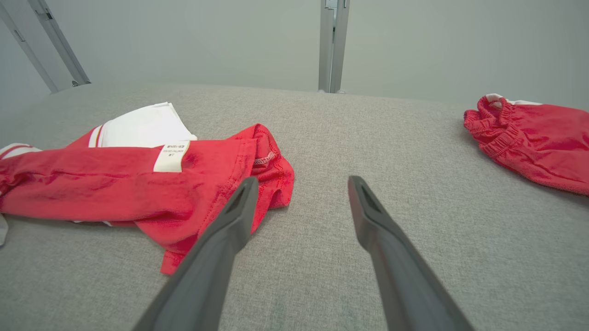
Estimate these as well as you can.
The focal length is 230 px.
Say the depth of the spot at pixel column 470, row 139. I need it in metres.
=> 0.300
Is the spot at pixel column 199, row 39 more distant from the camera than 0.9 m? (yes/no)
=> no
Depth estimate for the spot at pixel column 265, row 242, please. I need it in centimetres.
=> 19.4
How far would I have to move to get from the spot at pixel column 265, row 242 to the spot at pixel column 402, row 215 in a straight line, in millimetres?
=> 128
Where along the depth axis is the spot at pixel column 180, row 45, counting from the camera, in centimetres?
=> 75.0
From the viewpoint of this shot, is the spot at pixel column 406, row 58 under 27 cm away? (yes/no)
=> no
